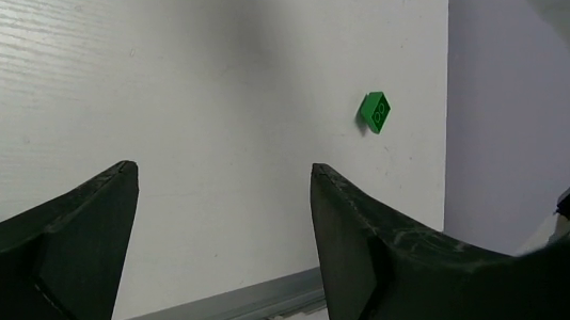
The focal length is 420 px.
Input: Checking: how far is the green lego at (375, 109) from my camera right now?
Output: About 53.8 centimeters from the camera.
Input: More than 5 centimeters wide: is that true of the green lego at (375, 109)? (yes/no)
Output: no
